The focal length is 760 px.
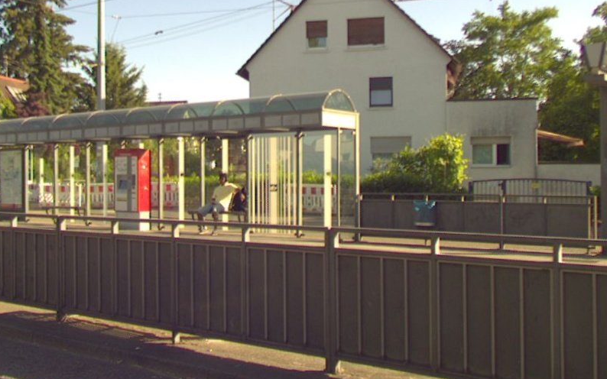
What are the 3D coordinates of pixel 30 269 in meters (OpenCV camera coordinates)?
(-2.55, 0.73, 6.91)

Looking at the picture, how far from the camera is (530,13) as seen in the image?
57.0 m

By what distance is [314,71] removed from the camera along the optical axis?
36853 mm

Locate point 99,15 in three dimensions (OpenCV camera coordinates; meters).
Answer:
(-9.98, -8.29, 36.17)

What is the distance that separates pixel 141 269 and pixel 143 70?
59579 mm

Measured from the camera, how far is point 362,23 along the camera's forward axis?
3658 cm

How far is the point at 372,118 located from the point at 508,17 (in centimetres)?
2528

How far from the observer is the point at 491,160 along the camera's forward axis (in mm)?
36158

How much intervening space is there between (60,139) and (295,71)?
19479 mm

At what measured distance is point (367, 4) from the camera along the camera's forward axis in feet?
120

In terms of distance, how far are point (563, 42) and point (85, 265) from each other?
53.5 m

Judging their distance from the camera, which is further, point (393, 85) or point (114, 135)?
point (393, 85)

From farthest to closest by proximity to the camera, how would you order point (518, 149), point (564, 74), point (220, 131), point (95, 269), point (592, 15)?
point (564, 74) > point (592, 15) > point (518, 149) > point (220, 131) > point (95, 269)

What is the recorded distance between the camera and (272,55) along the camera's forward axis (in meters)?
37.1

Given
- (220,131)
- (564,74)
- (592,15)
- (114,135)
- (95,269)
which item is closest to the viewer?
(95,269)

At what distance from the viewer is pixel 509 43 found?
2306 inches

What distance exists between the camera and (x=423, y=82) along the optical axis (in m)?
36.2

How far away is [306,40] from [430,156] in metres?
9.07

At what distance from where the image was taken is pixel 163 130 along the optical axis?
16.9 metres

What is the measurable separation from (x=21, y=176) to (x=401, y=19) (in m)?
20.7

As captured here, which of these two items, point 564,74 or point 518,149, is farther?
point 564,74

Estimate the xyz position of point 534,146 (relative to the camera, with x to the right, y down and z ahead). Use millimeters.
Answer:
(10049, -1883, 35478)
